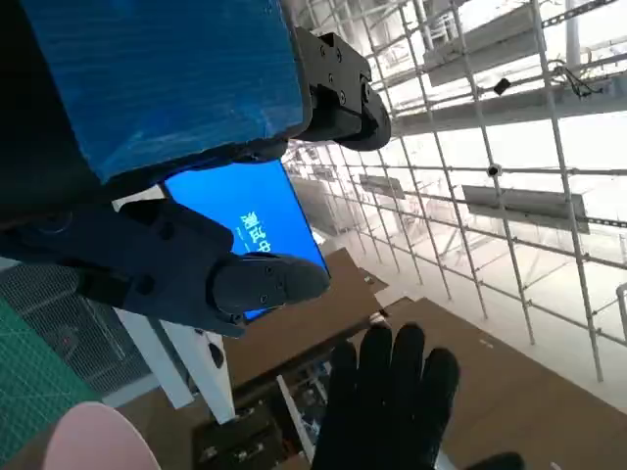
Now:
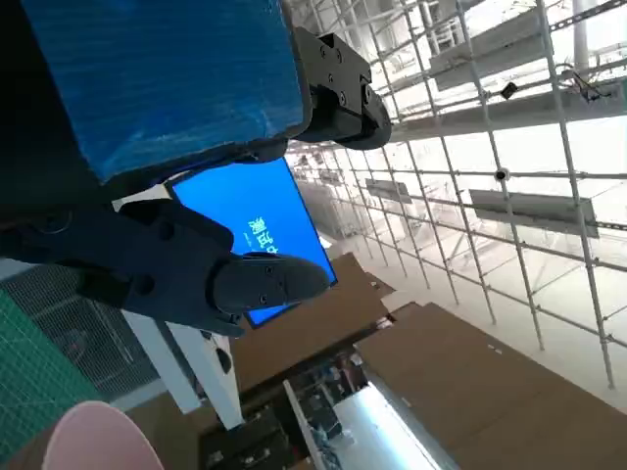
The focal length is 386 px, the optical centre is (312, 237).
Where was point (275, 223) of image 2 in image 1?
[270, 220]
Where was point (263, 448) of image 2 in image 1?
[256, 443]
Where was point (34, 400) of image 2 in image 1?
[21, 395]
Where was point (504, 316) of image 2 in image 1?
[495, 311]
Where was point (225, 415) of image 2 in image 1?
[218, 410]
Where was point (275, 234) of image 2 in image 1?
[267, 230]
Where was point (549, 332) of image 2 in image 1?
[539, 327]
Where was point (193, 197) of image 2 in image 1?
[185, 193]
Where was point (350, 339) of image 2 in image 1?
[343, 334]
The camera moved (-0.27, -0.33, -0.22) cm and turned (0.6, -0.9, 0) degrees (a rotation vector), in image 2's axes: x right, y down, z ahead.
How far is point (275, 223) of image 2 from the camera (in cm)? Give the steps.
In image 1: (270, 220)
Lens distortion: small
Without the rotation = (270, 220) rotated by (-0.6, 0.9, 0) degrees = (276, 224)
Disparity in x = 276 - 275 = 1 px, too small to triangulate
Estimated depth ≈ 118.0 cm
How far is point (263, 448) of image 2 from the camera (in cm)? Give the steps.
In image 1: (256, 443)
Lens distortion: small
Without the rotation = (256, 443) rotated by (-0.6, 0.9, 0) degrees = (262, 448)
Disparity in x = 262 - 263 = -1 px, too small to triangulate
Estimated depth ≈ 277.8 cm
